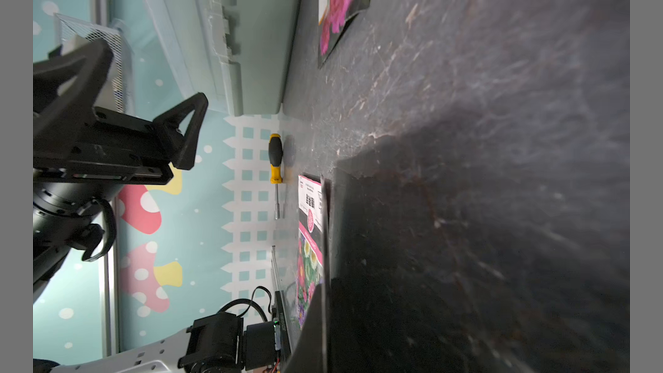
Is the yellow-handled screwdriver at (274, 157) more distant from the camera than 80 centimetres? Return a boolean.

False

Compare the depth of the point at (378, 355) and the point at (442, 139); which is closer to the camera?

The point at (442, 139).

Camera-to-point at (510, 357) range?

Looks like 5.1 centimetres.

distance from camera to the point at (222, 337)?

About 33.8 centimetres from the camera.

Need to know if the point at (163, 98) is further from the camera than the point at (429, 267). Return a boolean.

True

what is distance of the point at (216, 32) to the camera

Somewhere near 32.5 centimetres.

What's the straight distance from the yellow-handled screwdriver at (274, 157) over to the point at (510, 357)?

Best guess: 45.7 centimetres.

